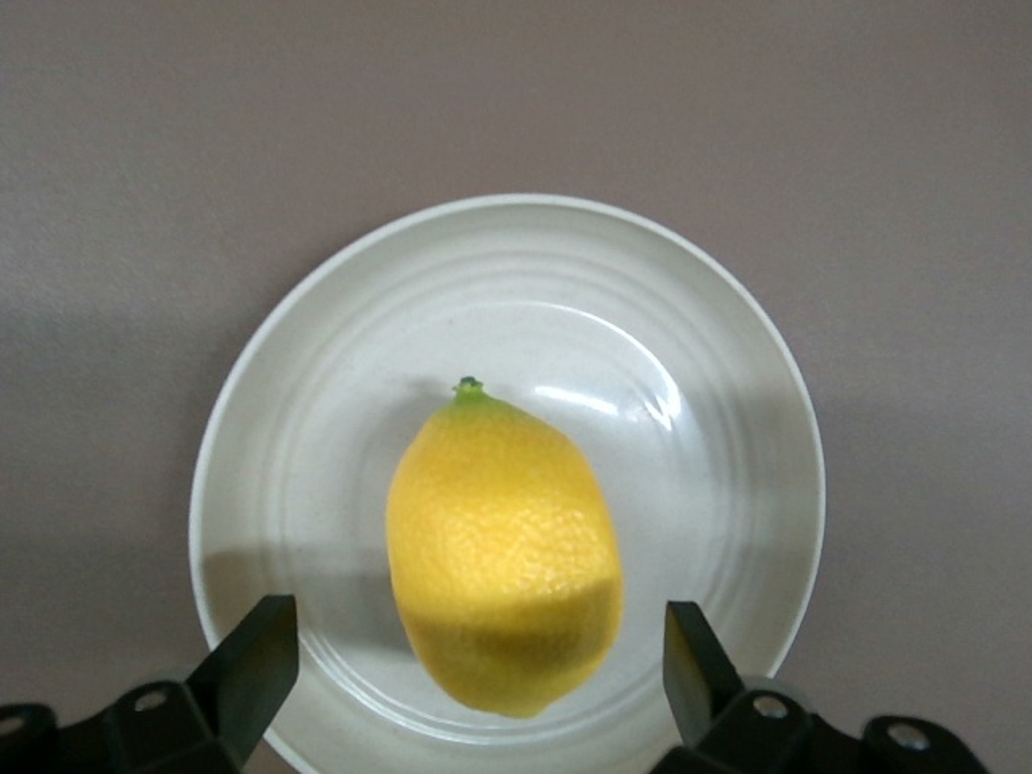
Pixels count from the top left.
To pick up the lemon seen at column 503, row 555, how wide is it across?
7.0 cm

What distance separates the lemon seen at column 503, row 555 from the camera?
14.8 cm

